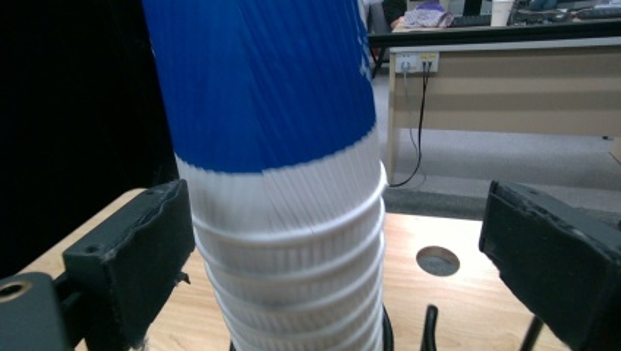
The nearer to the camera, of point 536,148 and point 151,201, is point 151,201.
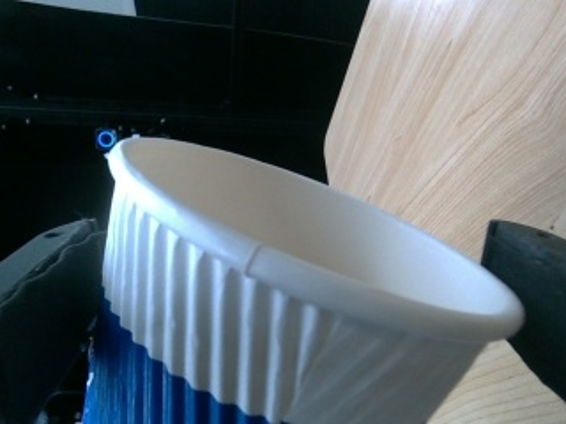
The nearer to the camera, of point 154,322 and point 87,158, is point 154,322.
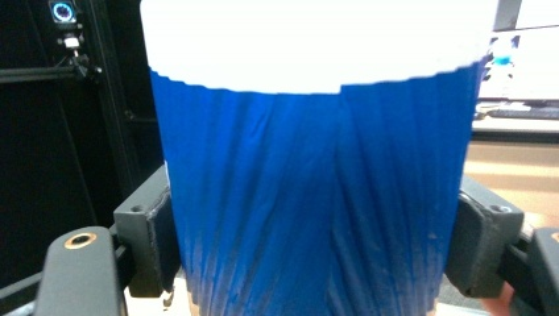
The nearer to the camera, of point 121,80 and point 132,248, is point 132,248.
